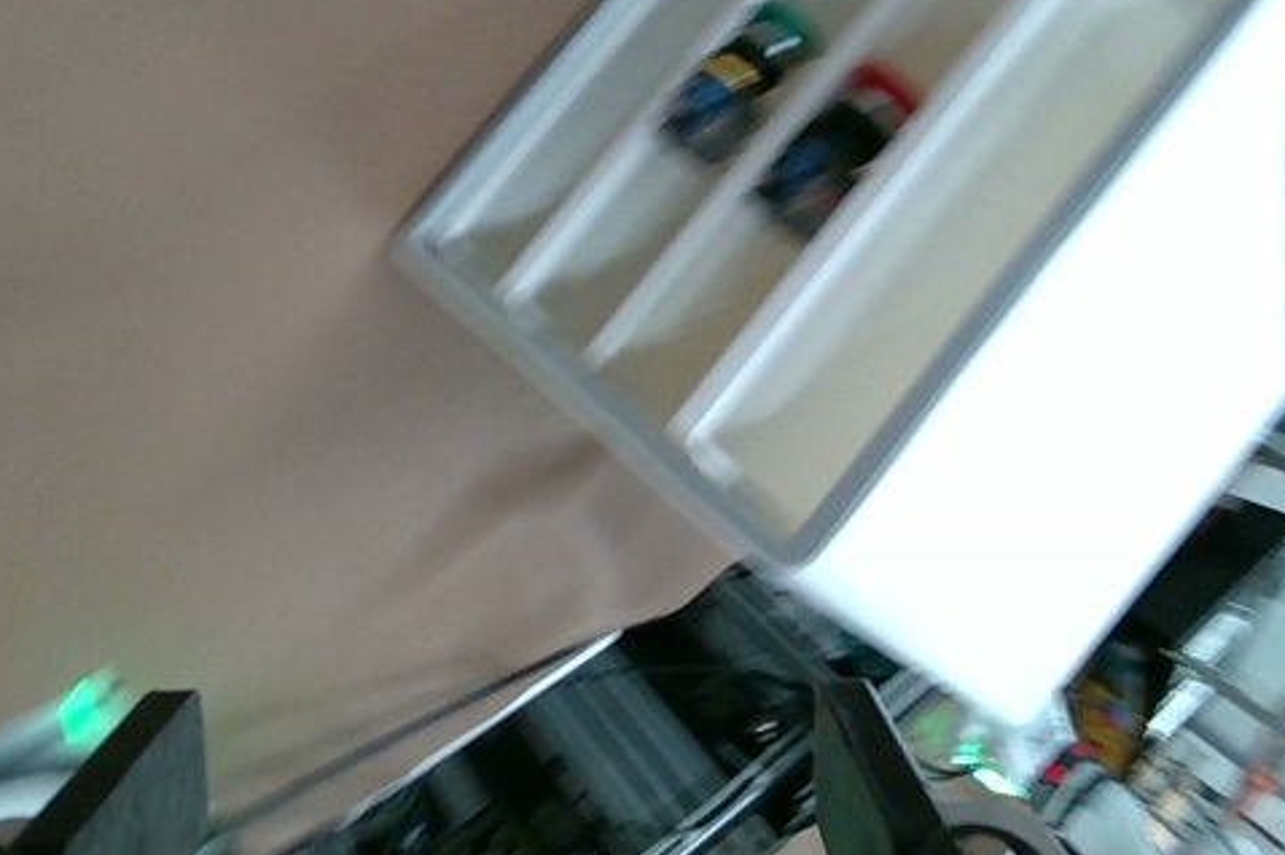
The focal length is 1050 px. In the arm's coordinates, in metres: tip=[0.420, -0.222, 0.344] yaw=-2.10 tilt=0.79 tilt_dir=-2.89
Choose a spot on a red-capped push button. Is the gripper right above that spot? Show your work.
Red-capped push button: at (834, 143)
Going straight down, the gripper lands at: (22, 62)
Gap right in the image ≈ 0.263 m
Gap up in the image ≈ -0.045 m
Image right, in the arm's axes = (cos(yaw), sin(yaw)) = (cos(-2.10), sin(-2.10)) = (-0.505, -0.863)
Image up, in the arm's axes = (-sin(yaw), cos(yaw)) = (0.863, -0.505)
Move = gap right × image right + gap up × image up = 0.263 × (-0.505, -0.863) + (-0.045) × (0.863, -0.505) = (-0.172, -0.204) m
Target = tip + move = (0.420, -0.222) + (-0.172, -0.204) = (0.248, -0.426) m
Length of the move = √((-0.172)² + (-0.204)²) = 0.267 m
Lined up (within 0.02 m)? 0.267 ≥ 0.02, so no
